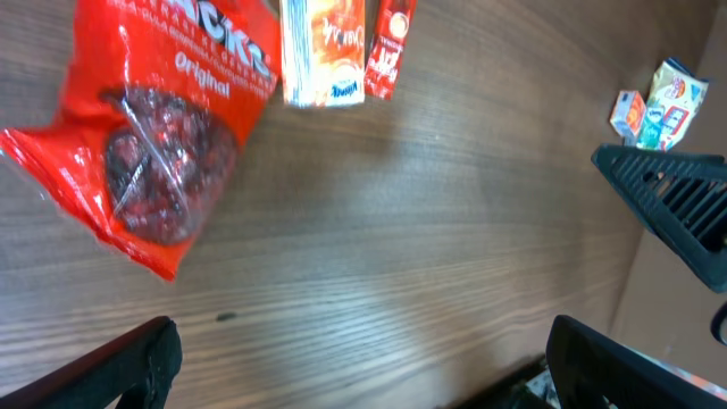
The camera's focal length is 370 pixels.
which direction should the robot hand go, and how much, to face the packet at 175,67 straight on
Left by 8.0 cm, then up by 5.6 cm

Estimate how much forward motion is left before the fingertips draw level with the packet at 175,67.
Approximately 9.4 cm

